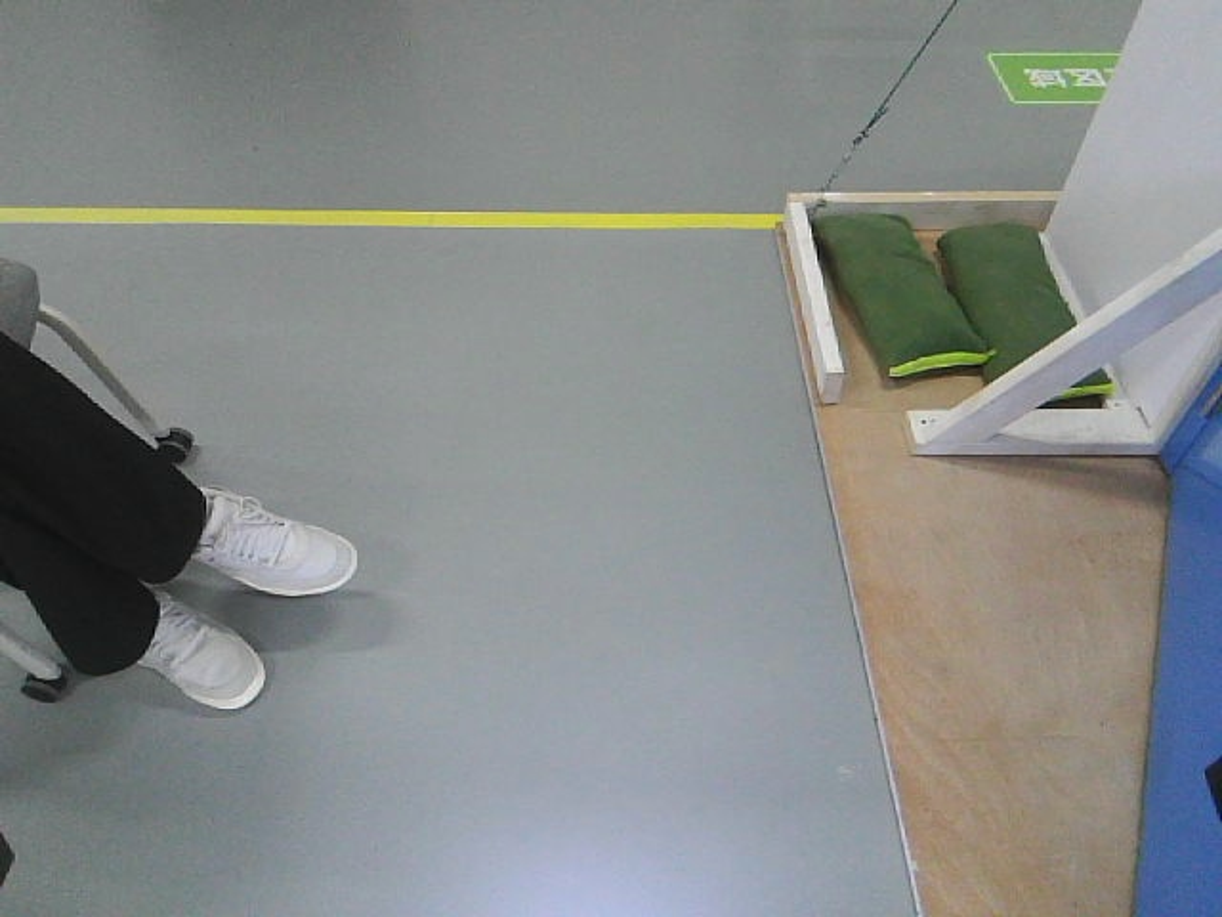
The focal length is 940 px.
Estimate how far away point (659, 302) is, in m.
1.938
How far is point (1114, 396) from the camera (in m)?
1.699
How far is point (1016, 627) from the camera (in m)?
1.433
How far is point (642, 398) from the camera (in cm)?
177.0
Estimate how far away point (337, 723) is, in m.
1.367
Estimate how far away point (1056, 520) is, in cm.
155.4
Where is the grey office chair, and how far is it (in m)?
(23, 318), 1.282 m
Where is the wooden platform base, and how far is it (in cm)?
(1012, 597), 146.8 cm
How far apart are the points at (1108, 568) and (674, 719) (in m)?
0.731
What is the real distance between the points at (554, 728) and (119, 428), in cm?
69.9
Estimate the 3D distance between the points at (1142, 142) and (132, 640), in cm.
175.5
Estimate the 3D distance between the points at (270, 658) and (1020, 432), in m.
1.299
